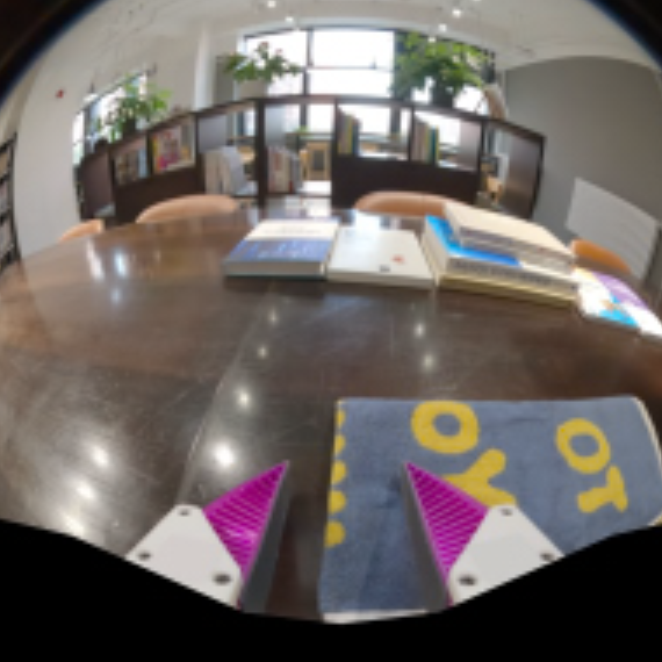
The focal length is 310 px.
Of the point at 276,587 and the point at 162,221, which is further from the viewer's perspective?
the point at 162,221

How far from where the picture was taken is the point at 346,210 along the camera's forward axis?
0.750m

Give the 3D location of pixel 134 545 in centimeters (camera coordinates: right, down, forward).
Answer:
(-14.1, 14.7, 13.5)

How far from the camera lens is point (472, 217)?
45.1cm

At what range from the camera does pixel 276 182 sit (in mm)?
1474

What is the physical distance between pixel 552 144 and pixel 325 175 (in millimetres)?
3292

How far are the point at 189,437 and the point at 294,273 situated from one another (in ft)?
0.892

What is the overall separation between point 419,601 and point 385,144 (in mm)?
5296

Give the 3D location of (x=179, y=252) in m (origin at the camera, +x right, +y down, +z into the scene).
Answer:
(-0.298, -0.157, 0.534)

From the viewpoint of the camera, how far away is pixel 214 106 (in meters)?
1.187

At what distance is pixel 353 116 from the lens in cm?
123.9

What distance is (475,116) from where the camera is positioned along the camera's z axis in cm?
112.5

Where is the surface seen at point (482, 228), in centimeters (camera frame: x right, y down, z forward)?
(23.1, -16.2, 41.0)

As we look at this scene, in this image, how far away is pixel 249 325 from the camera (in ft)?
1.113

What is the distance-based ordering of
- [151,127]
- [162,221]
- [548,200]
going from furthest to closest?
[548,200] → [151,127] → [162,221]

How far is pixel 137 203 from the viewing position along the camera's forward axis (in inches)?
60.94

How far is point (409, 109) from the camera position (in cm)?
115.1

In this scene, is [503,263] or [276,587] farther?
[503,263]

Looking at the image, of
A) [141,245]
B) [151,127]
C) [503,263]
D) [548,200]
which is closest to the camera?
[503,263]

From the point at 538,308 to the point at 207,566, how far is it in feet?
1.626

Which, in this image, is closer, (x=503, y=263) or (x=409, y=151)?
(x=503, y=263)

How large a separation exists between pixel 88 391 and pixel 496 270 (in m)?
0.551

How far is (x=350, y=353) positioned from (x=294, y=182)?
1.454 metres
